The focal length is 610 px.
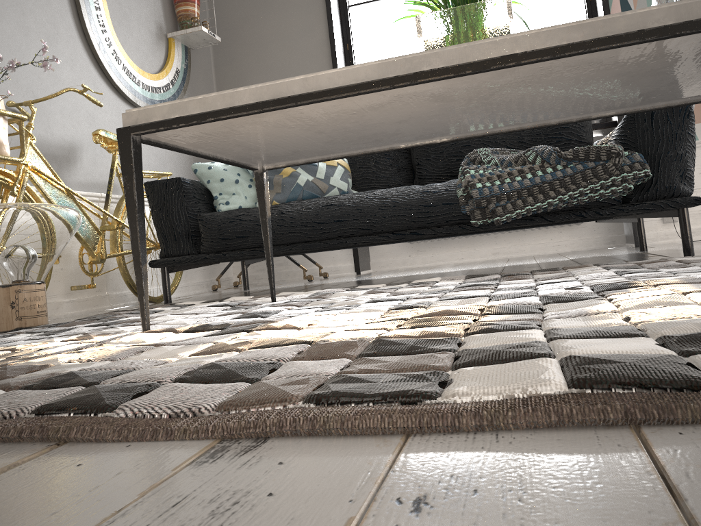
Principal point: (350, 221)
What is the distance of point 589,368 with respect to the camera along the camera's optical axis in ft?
1.61

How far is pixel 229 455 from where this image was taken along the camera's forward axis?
0.46m

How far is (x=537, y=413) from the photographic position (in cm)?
43

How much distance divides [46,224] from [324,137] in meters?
1.01

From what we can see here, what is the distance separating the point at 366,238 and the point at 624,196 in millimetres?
1001

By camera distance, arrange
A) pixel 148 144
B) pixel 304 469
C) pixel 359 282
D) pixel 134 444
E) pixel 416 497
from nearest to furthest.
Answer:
pixel 416 497, pixel 304 469, pixel 134 444, pixel 148 144, pixel 359 282

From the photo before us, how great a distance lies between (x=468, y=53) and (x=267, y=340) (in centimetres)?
63

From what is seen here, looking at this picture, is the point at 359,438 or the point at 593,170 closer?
the point at 359,438

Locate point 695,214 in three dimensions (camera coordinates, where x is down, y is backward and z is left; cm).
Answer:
(-5, -365, -208)

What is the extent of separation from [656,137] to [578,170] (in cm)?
31

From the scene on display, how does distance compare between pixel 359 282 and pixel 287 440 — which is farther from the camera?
pixel 359 282

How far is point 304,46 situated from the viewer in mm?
4369

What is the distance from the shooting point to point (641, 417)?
41 centimetres

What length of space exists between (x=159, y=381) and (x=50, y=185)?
7.20 ft

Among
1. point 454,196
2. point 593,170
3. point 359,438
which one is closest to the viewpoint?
point 359,438

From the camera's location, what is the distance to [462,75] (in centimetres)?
113

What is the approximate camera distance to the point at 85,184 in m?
3.06

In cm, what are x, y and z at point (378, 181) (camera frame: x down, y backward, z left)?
(-20, -303, -14)

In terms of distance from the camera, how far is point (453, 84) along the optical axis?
1.22 metres

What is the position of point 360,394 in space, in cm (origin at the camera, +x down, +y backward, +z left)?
(14, -51, -1)

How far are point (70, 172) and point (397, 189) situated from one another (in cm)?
163

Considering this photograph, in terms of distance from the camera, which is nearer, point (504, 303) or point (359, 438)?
point (359, 438)

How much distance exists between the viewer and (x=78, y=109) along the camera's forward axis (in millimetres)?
3076
